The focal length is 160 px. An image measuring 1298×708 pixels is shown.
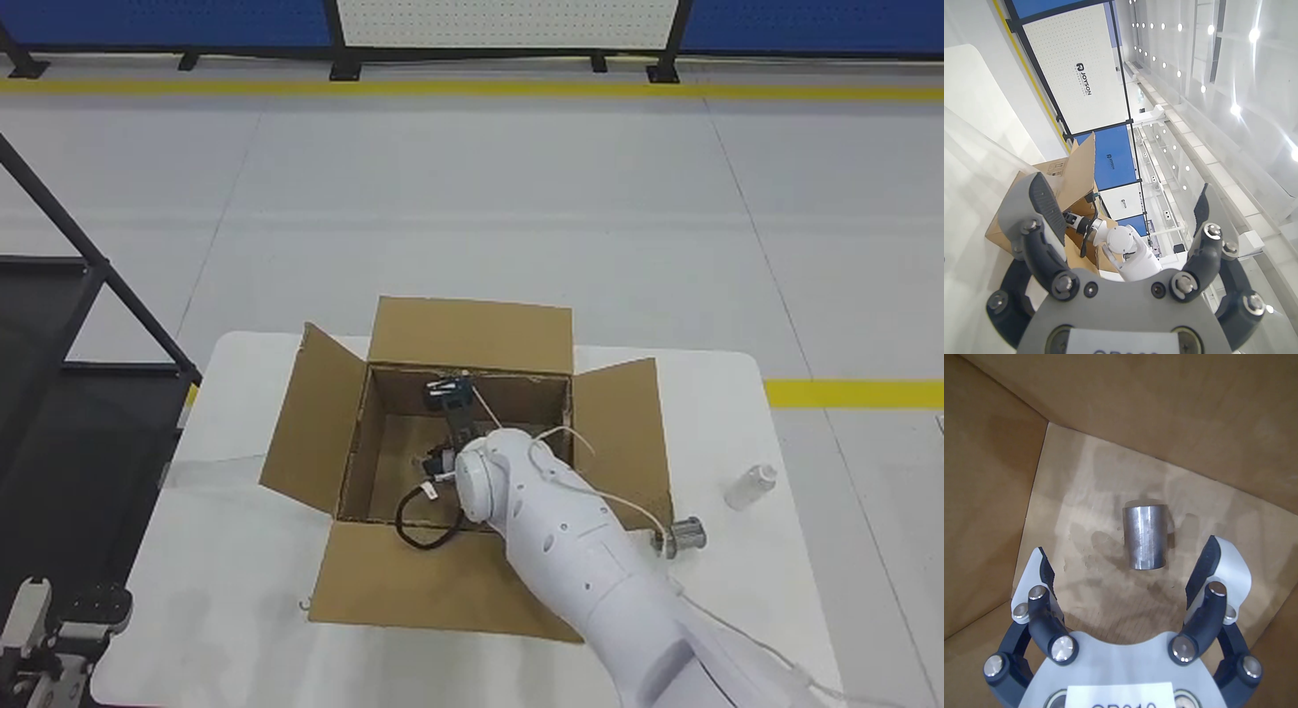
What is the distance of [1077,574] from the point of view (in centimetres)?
18.6

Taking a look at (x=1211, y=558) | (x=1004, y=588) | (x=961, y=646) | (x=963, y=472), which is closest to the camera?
(x=1211, y=558)

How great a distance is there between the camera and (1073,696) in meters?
0.048

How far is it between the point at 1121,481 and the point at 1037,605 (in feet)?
0.398

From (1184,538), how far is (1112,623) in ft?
0.413

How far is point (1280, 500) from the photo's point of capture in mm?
118

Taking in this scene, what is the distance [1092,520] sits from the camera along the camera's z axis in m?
0.171

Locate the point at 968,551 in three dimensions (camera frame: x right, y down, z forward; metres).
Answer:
(-0.128, 0.018, 0.137)

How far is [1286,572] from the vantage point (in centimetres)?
14.0

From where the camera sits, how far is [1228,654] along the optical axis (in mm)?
70

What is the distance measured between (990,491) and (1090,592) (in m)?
0.136

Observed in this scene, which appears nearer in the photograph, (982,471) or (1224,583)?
(1224,583)

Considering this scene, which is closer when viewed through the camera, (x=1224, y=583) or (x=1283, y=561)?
(x=1224, y=583)

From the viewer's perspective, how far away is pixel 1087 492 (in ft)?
0.550

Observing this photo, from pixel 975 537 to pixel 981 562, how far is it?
0.094 feet

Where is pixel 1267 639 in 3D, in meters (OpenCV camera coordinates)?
(0.149, 0.111, 0.147)

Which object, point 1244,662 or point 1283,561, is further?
point 1283,561

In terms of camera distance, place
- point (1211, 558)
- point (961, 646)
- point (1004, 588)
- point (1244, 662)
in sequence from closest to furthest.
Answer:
point (1244, 662), point (1211, 558), point (961, 646), point (1004, 588)

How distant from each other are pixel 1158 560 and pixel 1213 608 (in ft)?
0.229

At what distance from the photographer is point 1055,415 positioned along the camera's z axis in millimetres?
138

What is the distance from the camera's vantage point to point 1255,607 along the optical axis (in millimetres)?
152

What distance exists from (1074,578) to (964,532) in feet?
0.349

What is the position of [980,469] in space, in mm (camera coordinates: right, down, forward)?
(-105, -46, 121)
